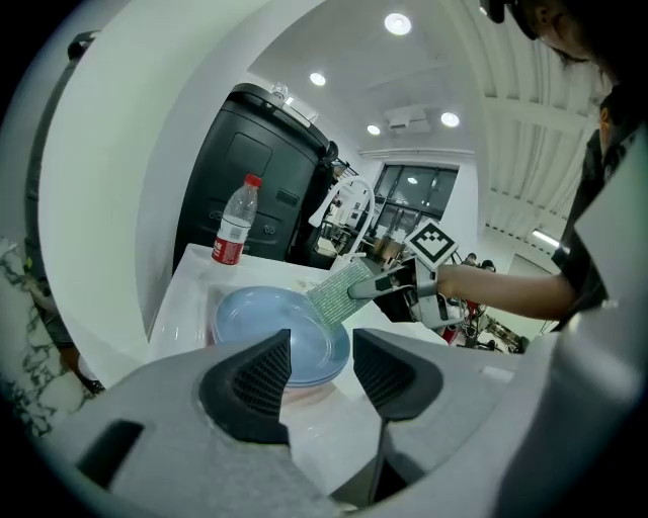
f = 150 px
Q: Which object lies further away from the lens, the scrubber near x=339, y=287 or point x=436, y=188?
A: point x=436, y=188
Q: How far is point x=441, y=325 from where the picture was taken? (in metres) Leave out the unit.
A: 0.18
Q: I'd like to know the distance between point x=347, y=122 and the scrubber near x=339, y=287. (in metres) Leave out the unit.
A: 7.50
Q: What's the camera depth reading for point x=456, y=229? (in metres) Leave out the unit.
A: 3.69
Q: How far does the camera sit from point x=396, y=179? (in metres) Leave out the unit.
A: 5.85
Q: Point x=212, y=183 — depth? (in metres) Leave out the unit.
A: 0.44
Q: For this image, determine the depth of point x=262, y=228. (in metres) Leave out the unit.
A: 0.64
